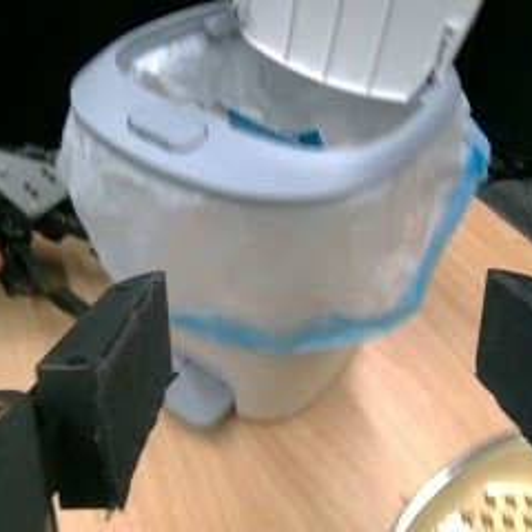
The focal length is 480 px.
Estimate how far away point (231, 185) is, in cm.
20.1
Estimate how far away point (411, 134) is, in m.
0.233
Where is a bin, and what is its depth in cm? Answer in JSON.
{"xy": [280, 222], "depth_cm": 21.0}
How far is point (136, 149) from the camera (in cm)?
21.3
